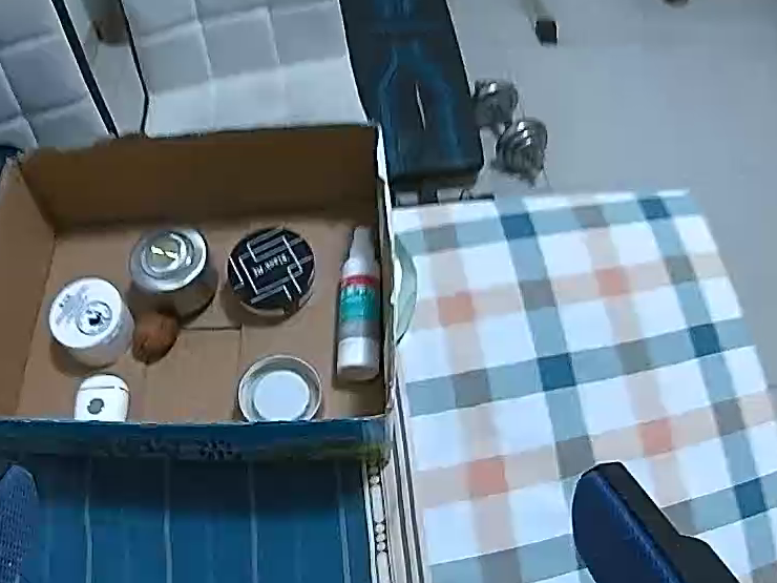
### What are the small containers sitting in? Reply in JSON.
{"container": "open cardboard box"}

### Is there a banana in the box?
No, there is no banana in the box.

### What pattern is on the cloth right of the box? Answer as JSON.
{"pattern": "checked"}

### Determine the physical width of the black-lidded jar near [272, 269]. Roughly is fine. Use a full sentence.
A gripper closing on the black-lidded jar near [272, 269] needs an opening of about 7 centimeters.

